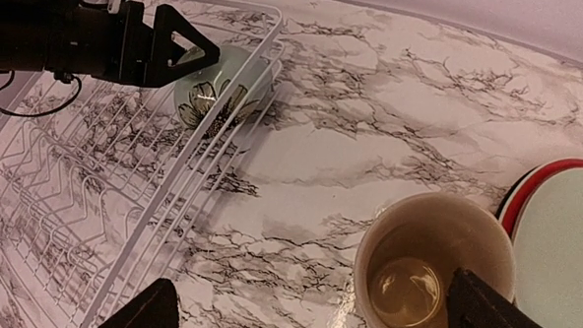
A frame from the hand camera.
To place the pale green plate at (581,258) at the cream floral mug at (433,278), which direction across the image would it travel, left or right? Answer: left
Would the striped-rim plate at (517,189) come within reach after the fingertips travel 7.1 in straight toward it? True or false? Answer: false
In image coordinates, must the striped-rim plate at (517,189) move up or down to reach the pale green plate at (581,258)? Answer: down
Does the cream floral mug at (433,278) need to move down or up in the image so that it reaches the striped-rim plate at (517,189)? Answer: up
